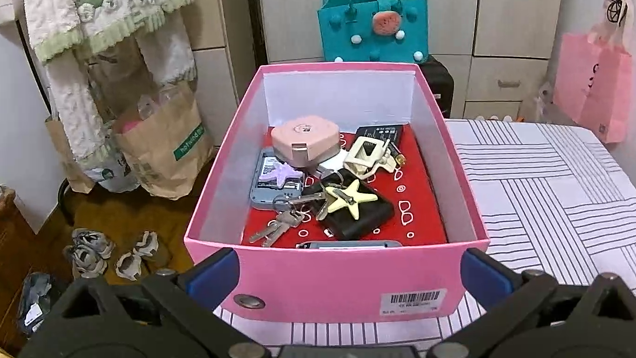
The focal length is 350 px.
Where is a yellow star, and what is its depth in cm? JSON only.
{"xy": [359, 198], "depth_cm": 34.5}
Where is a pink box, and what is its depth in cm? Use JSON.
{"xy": [341, 286], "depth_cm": 23.8}
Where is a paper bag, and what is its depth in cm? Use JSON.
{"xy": [167, 150], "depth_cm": 104.2}
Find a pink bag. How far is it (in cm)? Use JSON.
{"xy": [594, 72], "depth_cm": 82.2}
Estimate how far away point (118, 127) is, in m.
1.017
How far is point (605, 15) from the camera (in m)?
0.738
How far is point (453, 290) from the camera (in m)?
0.250
